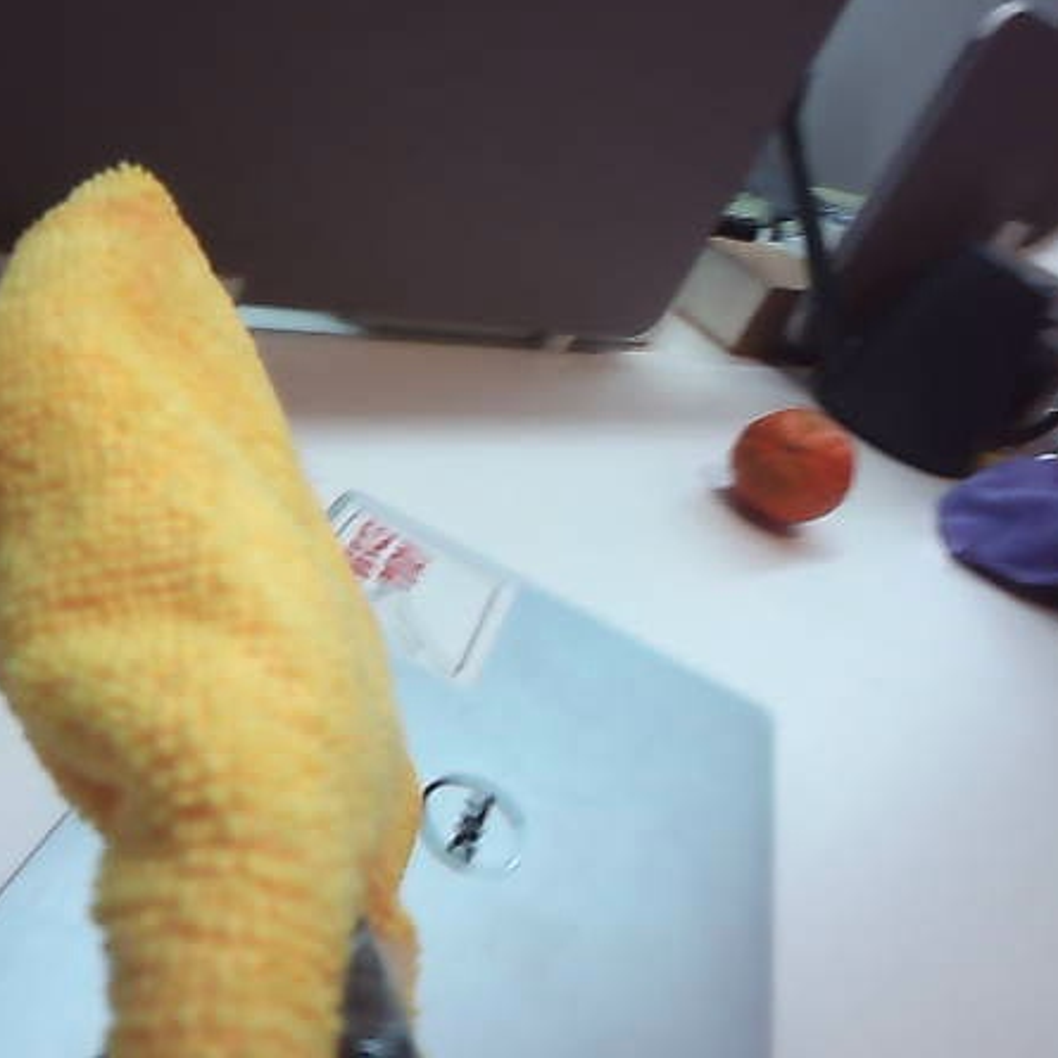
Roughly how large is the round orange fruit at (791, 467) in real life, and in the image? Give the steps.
Physical span ≈ 7.4 cm
Opposite edges: (791, 410), (791, 524)
Span in the image = 524 - 410 = 114 px
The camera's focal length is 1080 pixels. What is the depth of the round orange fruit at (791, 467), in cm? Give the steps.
Depth = focal length * physical span / span in the image = 1080 * 7.4 / 114 = 70.1 cm
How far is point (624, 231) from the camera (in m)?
0.766
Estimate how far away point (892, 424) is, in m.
0.955
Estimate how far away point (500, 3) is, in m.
0.581
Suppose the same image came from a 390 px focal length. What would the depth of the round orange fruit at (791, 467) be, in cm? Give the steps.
Depth = focal length * physical span / span in the image = 390 * 7.4 / 114 = 25.3 cm
